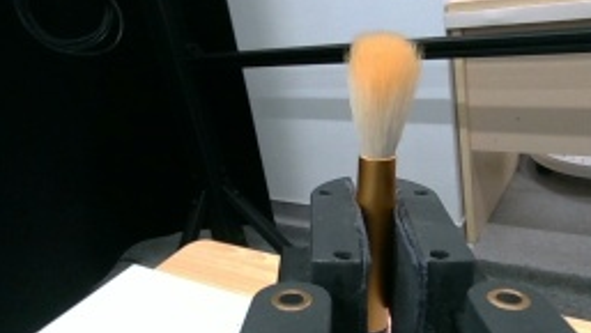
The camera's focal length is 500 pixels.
Query: What's the depth to the surface at x=543, y=276, in cm? A rough figure will do. Spell it out.
Result: one hundred thirty-five centimetres
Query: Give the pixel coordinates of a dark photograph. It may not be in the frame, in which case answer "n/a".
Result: n/a
Query: Does the brush seen at x=380, y=145 sit beyond the 4 centimetres mark from the camera? Return a boolean. It may not be in the frame, in which case answer "n/a".
Result: true
Query: Next: the surface at x=385, y=157 or the surface at x=143, y=47, which is closer to the camera?
Result: the surface at x=385, y=157
